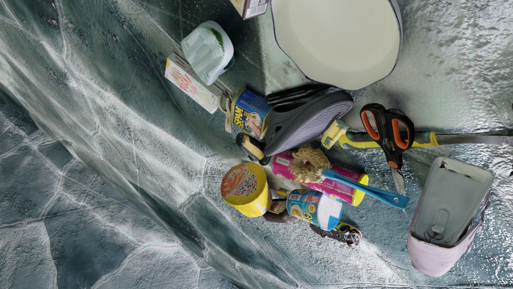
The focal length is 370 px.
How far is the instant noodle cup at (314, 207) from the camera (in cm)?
88.9
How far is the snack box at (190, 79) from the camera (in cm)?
90.4
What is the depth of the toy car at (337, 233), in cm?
100.7
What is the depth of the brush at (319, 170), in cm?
74.4
